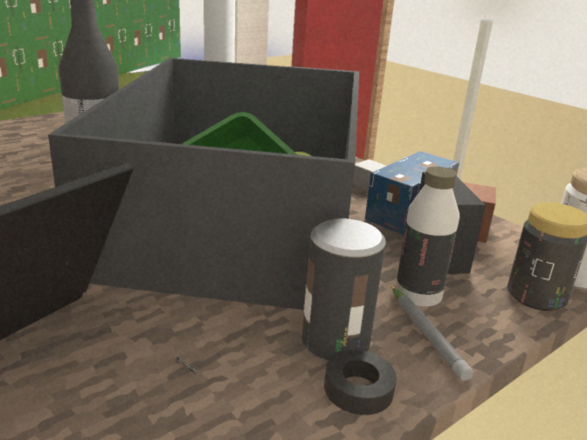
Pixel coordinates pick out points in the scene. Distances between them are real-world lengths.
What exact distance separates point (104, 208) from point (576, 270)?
1.586 ft

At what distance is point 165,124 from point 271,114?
169 millimetres

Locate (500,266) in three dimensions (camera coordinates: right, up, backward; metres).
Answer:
(0.253, -0.057, -0.725)

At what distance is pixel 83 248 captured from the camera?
0.528 m

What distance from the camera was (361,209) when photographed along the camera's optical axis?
2.789 feet

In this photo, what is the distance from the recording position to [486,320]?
2.034 ft

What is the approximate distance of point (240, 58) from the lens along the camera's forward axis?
2152mm

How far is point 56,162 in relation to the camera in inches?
22.44

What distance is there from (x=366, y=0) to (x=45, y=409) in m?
2.010

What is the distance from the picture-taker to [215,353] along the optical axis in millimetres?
543

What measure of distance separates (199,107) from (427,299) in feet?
1.655

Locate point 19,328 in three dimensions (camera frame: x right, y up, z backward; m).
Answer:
(-0.265, -0.105, -0.549)

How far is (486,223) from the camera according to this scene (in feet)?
2.519

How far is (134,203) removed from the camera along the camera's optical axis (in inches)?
22.87

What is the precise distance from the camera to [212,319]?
590 mm

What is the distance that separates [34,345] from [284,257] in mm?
254

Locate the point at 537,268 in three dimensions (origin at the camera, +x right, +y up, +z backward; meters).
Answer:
(0.256, -0.051, -0.622)

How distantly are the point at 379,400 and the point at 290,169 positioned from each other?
0.720 feet
